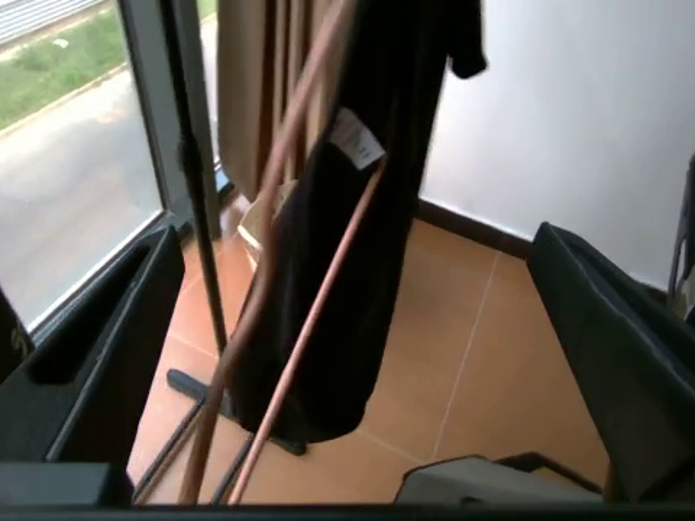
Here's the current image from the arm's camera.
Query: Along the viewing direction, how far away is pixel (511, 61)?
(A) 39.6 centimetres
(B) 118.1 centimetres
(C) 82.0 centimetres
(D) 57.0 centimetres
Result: B
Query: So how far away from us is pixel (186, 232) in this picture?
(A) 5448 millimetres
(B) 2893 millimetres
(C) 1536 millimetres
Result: C
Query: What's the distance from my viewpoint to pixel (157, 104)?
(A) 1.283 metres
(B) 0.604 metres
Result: A
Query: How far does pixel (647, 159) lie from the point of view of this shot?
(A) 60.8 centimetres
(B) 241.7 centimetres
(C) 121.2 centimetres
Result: C
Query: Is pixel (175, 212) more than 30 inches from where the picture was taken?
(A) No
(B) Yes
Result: B
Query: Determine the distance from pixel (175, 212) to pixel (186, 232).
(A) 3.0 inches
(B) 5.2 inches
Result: A
